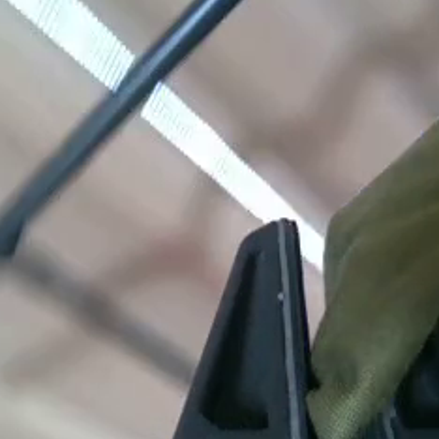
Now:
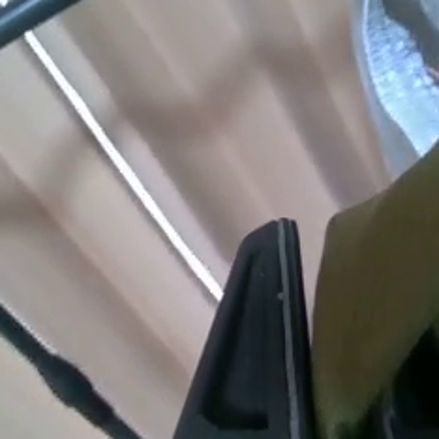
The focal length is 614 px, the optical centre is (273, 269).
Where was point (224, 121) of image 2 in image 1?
[342, 127]
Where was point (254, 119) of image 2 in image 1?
[372, 117]
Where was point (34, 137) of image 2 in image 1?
[168, 188]
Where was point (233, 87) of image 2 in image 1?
[345, 91]
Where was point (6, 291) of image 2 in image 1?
[170, 338]
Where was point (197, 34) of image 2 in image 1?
[300, 49]
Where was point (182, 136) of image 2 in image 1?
[305, 152]
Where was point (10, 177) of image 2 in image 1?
[152, 230]
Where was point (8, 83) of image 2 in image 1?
[136, 144]
